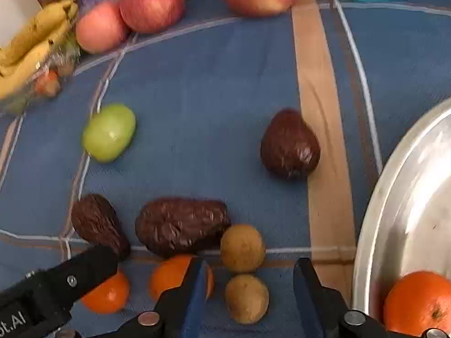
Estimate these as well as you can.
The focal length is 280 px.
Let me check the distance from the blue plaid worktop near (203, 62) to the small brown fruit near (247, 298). 19.3 centimetres.
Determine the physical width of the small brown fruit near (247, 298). 2.3 centimetres.
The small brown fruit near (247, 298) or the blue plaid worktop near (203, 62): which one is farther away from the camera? The blue plaid worktop.
